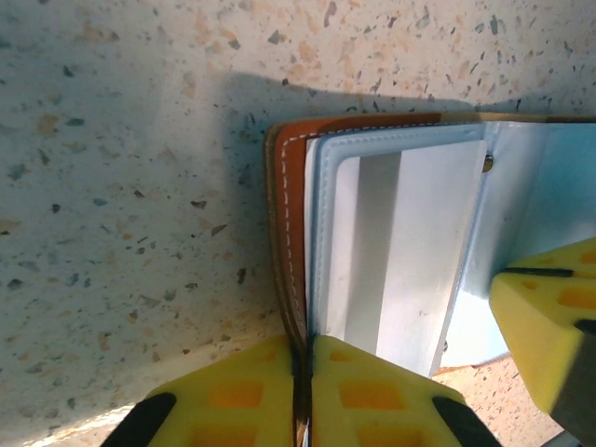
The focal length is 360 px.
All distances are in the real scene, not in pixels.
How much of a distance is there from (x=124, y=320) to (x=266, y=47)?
0.214ft

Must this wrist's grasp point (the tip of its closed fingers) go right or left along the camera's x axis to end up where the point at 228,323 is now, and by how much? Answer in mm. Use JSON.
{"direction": "left", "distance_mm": 19}

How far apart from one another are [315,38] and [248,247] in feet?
0.160

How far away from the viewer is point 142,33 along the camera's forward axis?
0.062 metres

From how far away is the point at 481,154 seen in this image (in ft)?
0.354

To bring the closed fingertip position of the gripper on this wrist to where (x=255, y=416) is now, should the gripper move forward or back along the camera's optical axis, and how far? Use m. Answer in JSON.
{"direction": "back", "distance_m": 0.036}

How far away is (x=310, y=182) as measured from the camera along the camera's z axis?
0.076m

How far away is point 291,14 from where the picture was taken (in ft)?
0.238

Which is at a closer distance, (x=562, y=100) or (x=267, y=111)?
(x=267, y=111)

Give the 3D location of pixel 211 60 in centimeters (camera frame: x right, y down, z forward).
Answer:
(-1.6, -3.1, 6.9)

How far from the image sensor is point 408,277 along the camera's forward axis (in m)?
0.106

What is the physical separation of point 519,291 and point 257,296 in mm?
84

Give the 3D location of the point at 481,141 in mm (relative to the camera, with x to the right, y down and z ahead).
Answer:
(54, -24, 106)

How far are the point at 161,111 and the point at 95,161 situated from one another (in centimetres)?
1.5

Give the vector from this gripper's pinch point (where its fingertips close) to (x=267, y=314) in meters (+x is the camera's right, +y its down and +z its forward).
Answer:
(-0.009, -0.010, 0.004)

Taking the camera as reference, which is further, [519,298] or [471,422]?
[519,298]

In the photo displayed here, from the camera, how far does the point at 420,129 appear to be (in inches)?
3.57

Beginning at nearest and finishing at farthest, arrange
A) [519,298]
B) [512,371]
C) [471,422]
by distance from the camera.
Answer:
[471,422], [519,298], [512,371]

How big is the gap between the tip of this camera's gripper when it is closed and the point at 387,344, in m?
0.033

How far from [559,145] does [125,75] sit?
0.459 ft

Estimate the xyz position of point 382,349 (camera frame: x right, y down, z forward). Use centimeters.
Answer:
(2.6, 3.9, 11.2)

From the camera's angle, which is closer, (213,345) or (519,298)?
(213,345)

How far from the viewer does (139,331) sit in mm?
81

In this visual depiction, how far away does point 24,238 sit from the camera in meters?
0.064

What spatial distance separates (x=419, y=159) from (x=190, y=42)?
0.197 feet

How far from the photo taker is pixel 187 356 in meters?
0.090

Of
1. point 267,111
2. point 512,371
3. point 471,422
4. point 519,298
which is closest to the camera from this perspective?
point 471,422
